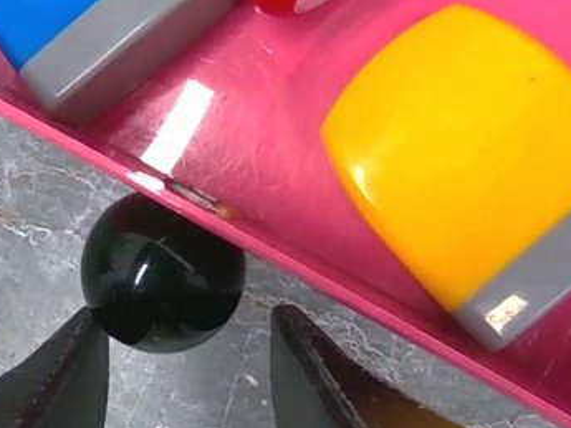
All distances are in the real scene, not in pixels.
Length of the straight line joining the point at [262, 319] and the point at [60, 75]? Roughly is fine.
Close to 10 cm.
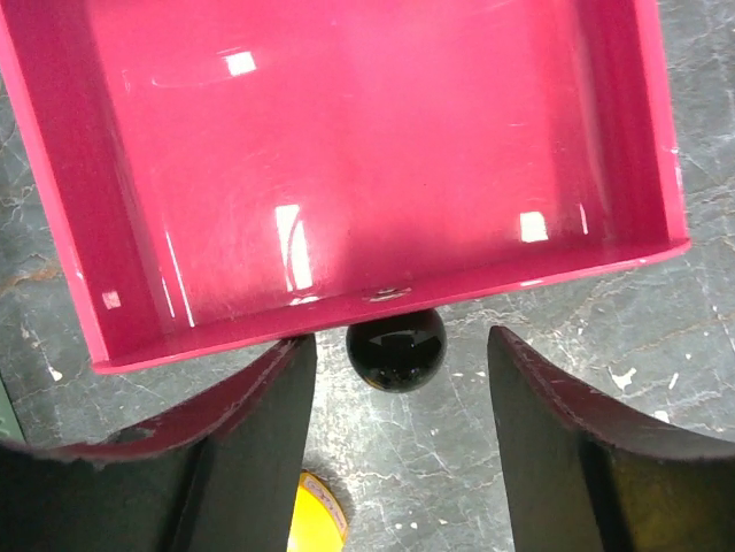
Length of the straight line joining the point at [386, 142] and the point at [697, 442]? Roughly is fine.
Close to 12 cm.
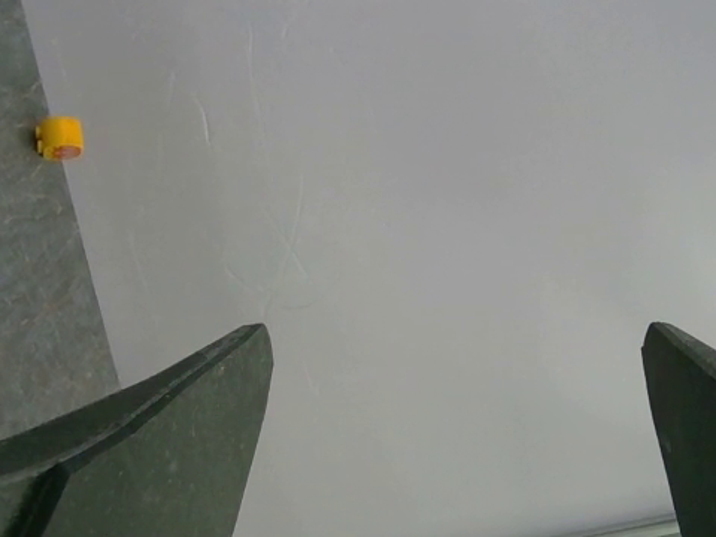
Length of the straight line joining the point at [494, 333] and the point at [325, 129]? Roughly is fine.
Close to 35 cm.
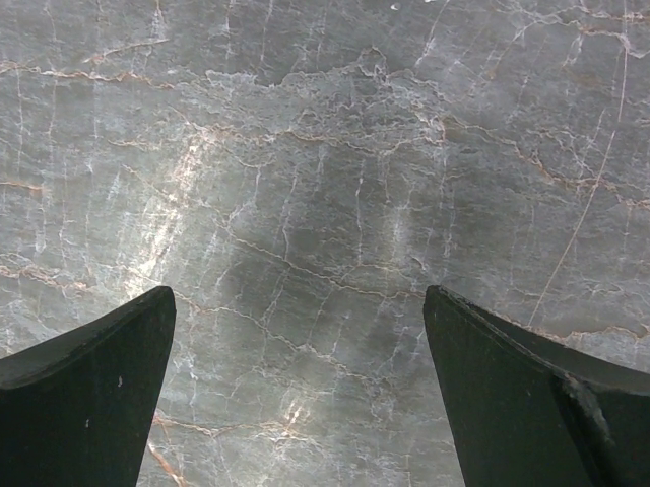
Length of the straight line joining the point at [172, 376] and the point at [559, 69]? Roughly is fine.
Close to 20 cm.
